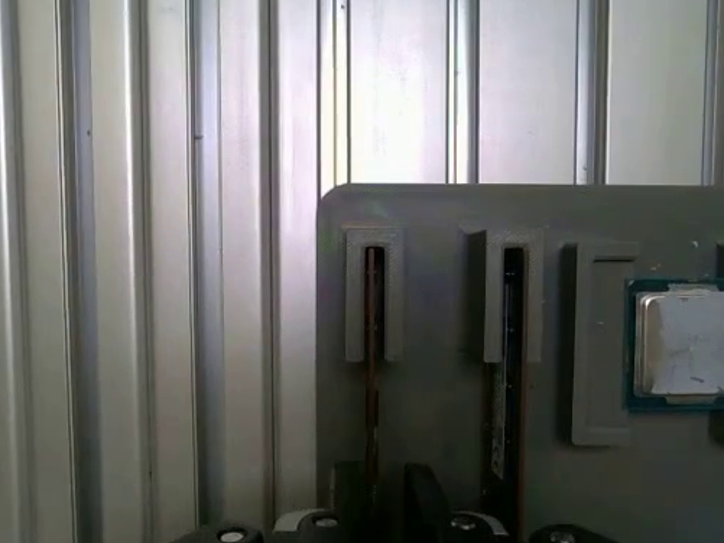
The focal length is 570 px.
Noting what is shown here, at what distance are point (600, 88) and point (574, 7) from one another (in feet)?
0.08

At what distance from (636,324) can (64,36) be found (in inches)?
7.38

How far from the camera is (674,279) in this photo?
161 millimetres

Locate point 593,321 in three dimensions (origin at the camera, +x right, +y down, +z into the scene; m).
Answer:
(0.064, 0.014, 0.160)

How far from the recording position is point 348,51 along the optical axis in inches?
6.89

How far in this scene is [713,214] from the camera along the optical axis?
16.9 centimetres

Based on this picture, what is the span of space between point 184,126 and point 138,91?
18 millimetres

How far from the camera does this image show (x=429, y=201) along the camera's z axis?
16.9 cm

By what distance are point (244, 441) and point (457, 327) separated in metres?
0.07

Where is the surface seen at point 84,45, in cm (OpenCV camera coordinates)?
(-8.4, -6.9, 17.4)

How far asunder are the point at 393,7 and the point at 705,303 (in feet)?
0.40

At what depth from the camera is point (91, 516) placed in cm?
17.3

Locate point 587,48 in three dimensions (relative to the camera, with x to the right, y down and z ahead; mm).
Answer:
(68, -67, 177)

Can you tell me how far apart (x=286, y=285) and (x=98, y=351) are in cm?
6.2

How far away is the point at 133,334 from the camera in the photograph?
0.17 metres

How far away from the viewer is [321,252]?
0.556 feet

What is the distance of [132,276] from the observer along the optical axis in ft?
0.57

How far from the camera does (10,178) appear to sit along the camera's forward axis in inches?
6.78
